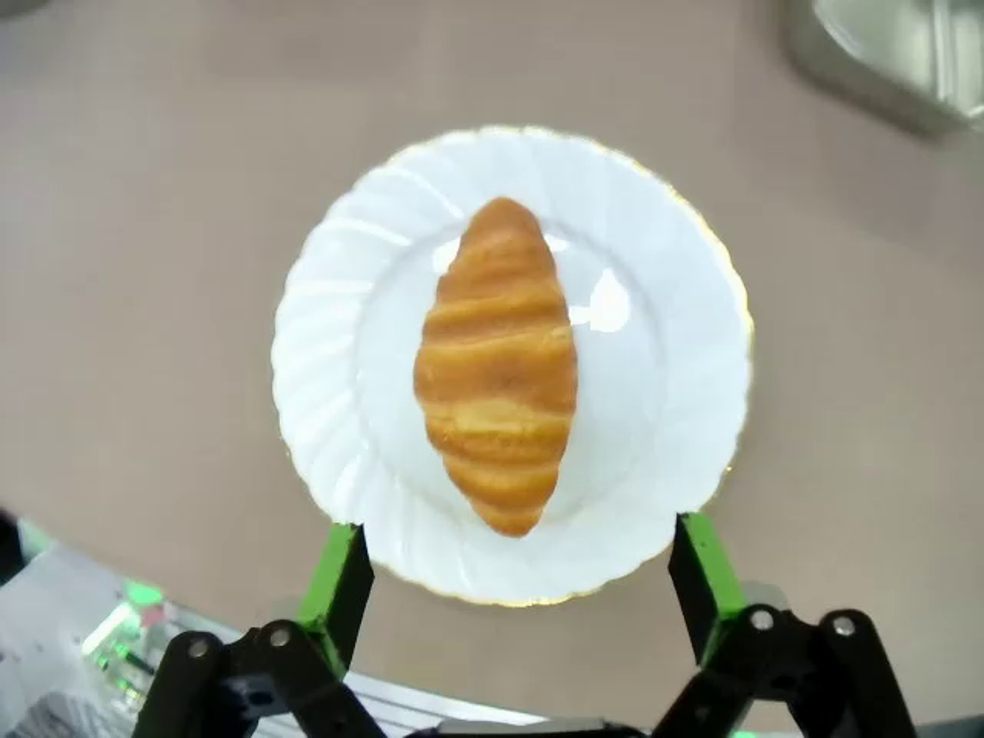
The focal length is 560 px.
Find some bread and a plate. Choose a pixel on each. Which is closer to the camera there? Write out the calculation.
Bread: pixel (497, 360), depth ≈ 21.4 cm
Plate: pixel (654, 291), depth ≈ 23.8 cm
Compare the depths: 21.4 < 23.8
Closer to the camera: bread
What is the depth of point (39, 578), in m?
0.400
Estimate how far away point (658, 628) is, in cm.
27.8
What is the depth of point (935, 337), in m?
0.236
